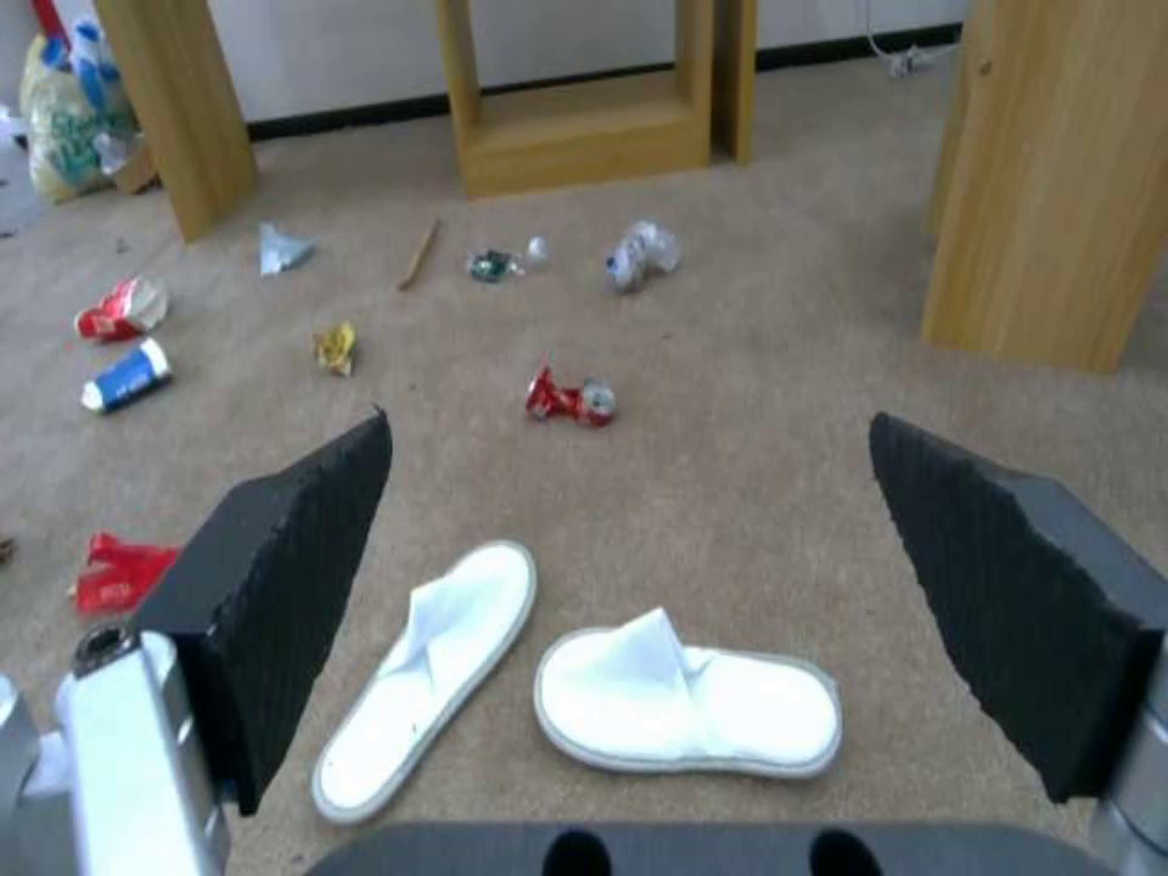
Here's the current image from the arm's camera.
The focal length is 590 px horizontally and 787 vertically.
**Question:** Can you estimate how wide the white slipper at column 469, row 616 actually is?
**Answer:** Approximately 9.0 cm.

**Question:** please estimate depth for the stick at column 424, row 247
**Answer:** Close to 125.0 cm.

